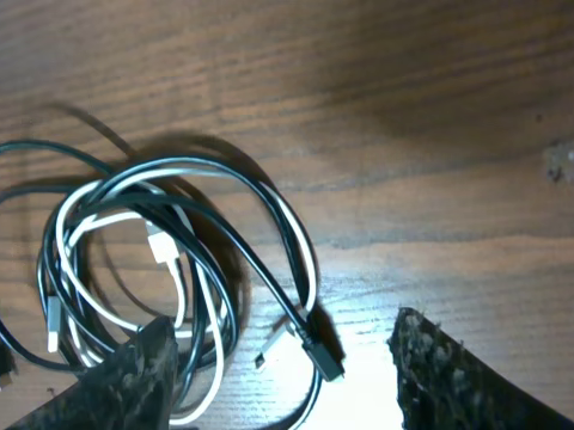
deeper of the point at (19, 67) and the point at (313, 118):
The point at (19, 67)
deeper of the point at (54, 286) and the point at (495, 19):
The point at (54, 286)
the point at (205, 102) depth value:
18 centimeters
